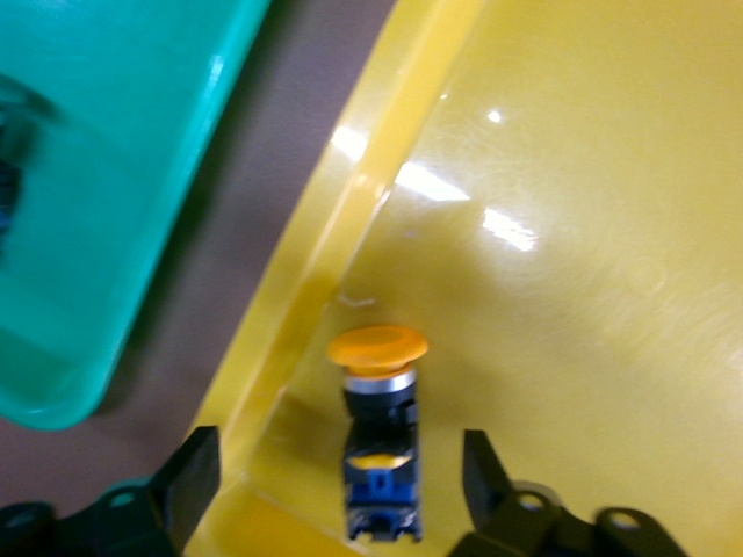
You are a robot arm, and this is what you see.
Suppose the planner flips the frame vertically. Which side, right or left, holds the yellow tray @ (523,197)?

Right

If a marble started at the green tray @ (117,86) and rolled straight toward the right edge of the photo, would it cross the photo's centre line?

Yes

